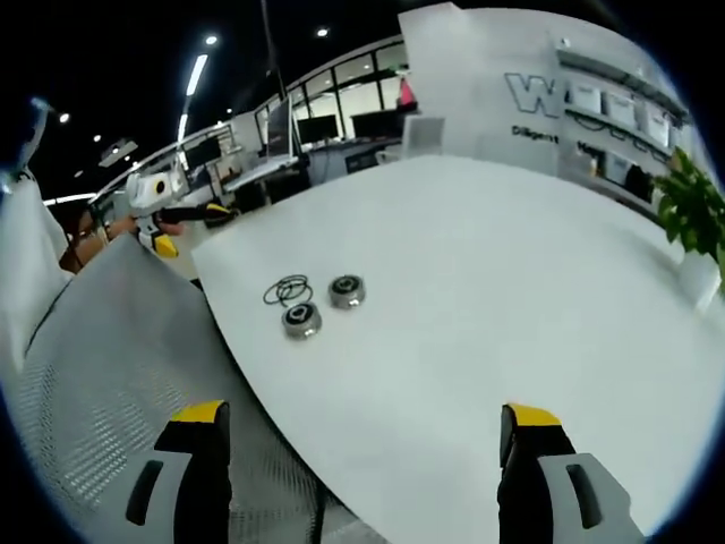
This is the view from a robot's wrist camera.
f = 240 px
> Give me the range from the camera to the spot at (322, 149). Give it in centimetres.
212.1cm
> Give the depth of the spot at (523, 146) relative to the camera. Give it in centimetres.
86.3cm
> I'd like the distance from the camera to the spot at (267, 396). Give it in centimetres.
18.9cm
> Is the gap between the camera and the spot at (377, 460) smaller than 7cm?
No
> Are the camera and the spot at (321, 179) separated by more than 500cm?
No
